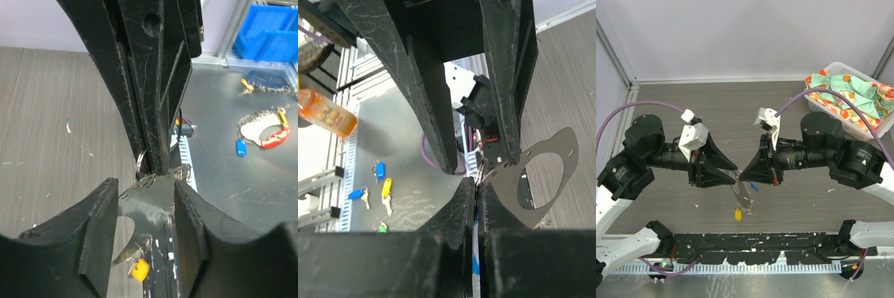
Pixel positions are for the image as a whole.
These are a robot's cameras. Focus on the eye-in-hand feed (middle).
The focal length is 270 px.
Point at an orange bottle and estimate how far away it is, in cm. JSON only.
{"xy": [323, 111], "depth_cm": 70.1}
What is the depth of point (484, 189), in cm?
12.3
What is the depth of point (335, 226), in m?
0.687
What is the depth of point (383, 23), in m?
0.116
